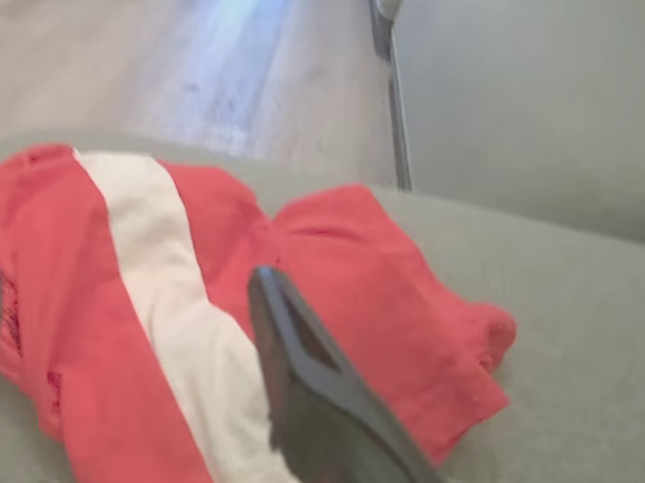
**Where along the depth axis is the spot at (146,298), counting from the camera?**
24.0 cm

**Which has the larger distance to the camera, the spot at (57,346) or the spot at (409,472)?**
The spot at (57,346)

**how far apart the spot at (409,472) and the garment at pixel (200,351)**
15.4 cm

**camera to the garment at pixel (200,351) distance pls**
22.0 cm

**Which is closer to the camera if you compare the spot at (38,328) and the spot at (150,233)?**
The spot at (38,328)

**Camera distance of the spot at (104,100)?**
122.1 cm

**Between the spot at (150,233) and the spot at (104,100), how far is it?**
106.7 cm

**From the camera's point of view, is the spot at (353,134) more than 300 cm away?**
Nope

